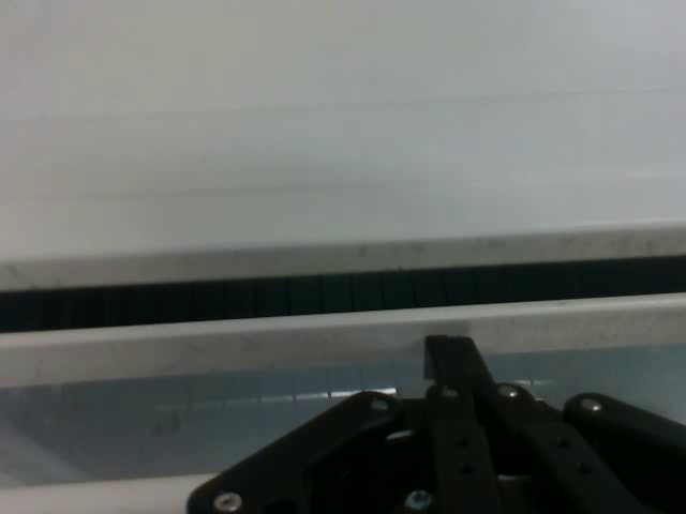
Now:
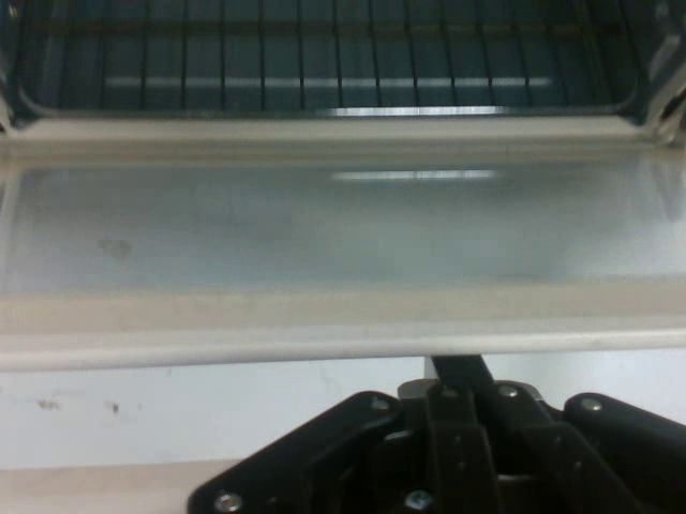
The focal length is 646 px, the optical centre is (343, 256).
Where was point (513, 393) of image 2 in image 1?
on the gripper
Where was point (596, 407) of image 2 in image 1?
on the gripper
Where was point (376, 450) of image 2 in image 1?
moved
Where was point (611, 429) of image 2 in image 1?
on the gripper
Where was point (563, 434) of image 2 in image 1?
on the gripper
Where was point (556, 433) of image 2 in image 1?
on the gripper
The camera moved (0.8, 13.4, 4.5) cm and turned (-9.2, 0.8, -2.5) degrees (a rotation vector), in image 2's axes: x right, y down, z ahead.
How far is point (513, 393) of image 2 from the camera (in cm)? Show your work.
Match in image 1: it moves with the camera, so can't triangulate
Depth by eye ≈ 13.7 cm
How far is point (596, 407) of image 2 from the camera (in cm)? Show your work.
Match in image 1: it moves with the camera, so can't triangulate
Depth by eye ≈ 13.1 cm
